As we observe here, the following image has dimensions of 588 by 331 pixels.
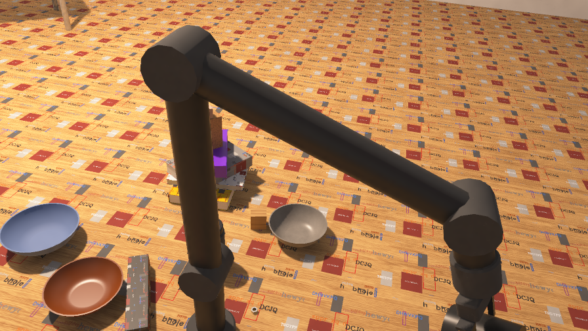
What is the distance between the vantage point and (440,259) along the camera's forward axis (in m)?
1.12

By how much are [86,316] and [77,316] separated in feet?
0.13

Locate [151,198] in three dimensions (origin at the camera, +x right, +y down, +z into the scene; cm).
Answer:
(-40.0, 9.3, 123.9)

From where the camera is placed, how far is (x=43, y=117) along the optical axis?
155.8 centimetres

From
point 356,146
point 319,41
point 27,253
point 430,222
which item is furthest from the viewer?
point 319,41

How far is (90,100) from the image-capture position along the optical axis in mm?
1680

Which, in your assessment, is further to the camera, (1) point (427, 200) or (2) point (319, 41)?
(2) point (319, 41)

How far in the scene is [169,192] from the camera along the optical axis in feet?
3.99

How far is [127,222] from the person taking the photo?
45.54 inches

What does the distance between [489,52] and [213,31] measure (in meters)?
1.50

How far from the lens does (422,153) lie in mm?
1521

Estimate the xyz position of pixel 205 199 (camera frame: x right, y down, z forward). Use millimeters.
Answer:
(-134, 51, 669)

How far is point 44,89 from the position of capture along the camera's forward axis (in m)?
1.73

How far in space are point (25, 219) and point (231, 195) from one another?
1.704ft

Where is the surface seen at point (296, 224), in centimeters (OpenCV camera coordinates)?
(0.8, 15.7, 118.3)

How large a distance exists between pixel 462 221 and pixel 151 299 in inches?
27.29

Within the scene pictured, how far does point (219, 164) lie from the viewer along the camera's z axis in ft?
3.89

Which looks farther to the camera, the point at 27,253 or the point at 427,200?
the point at 27,253

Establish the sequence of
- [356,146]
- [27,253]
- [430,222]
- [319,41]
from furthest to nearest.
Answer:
1. [319,41]
2. [430,222]
3. [27,253]
4. [356,146]

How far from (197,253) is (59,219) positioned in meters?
0.59

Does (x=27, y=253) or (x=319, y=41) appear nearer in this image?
(x=27, y=253)

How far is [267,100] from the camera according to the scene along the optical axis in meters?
0.56

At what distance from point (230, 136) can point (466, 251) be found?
106.0 centimetres
